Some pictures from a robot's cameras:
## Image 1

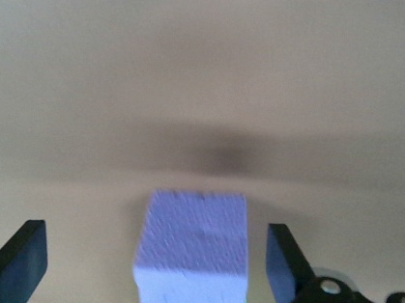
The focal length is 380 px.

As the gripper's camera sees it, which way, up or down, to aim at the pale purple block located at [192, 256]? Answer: Down
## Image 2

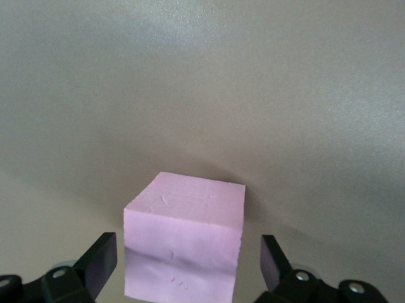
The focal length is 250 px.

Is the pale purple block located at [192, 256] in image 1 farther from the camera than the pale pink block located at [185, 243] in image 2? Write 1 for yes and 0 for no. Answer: 1
